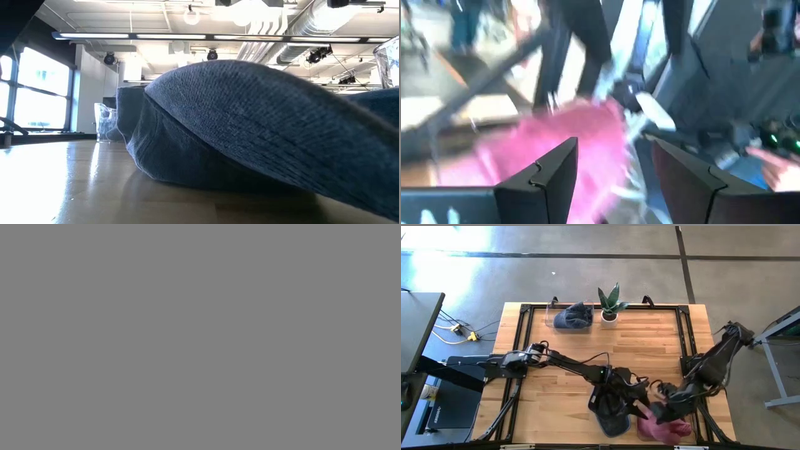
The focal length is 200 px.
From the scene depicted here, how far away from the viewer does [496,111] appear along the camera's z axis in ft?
1.47

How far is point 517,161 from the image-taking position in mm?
160

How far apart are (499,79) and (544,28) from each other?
0.11 meters

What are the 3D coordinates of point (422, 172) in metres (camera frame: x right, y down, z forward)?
(-0.262, 0.085, 0.291)

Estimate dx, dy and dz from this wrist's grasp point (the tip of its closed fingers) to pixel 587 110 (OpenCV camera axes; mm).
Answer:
(-23, -22, 78)

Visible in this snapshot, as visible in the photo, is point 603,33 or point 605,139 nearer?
point 603,33

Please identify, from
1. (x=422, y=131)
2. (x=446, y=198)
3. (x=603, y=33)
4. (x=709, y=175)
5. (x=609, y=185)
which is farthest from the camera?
(x=422, y=131)

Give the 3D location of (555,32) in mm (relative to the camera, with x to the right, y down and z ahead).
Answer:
(-77, -138, 339)

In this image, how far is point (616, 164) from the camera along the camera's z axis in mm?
187

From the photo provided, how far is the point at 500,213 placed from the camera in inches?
1.40

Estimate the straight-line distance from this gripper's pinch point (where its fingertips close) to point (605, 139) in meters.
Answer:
0.08

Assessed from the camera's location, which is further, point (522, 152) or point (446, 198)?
point (522, 152)

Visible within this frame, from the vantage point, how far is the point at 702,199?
0.07m

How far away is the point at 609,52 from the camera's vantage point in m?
0.15

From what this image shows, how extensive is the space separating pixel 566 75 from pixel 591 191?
0.27m

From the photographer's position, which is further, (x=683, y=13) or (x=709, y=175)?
(x=683, y=13)

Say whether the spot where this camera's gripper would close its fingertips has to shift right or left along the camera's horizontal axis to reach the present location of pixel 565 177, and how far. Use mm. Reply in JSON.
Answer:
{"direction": "left", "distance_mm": 24}

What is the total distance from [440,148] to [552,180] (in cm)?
36.7

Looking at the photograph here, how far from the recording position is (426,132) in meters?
0.29

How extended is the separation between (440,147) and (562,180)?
1.173 feet

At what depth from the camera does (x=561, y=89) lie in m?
0.40

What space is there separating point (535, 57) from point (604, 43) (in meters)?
0.24

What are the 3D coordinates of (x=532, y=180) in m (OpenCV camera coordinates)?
(-0.021, 0.020, 0.061)

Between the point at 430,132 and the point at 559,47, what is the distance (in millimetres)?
236

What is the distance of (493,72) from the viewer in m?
0.32

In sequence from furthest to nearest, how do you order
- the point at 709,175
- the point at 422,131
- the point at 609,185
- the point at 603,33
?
the point at 422,131 > the point at 609,185 > the point at 603,33 > the point at 709,175

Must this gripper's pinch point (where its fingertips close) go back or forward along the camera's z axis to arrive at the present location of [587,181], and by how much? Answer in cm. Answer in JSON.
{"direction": "forward", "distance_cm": 6.7}
